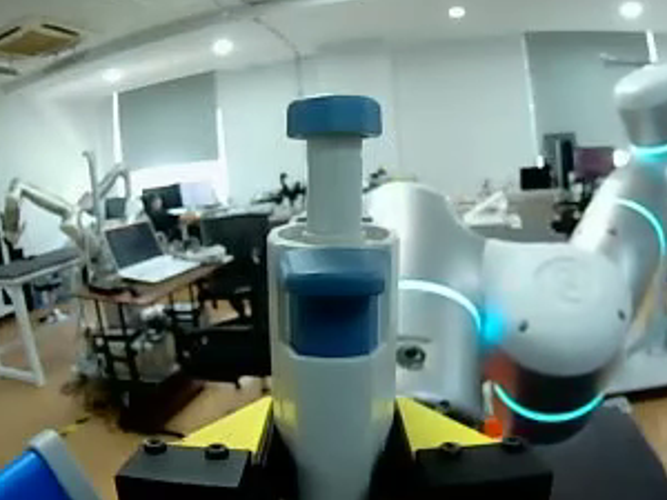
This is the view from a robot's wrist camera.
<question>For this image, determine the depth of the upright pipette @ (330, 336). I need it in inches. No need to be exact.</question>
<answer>4 inches or so.</answer>
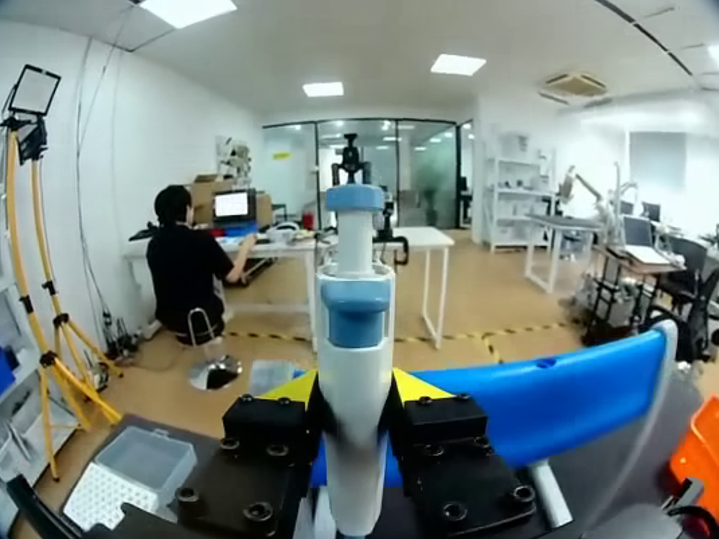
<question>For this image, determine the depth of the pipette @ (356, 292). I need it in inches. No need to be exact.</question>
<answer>3 inches or so.</answer>
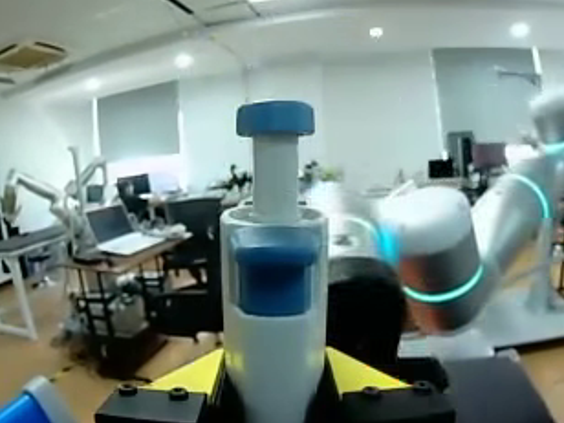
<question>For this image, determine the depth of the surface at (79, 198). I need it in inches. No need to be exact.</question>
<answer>113 inches or so.</answer>
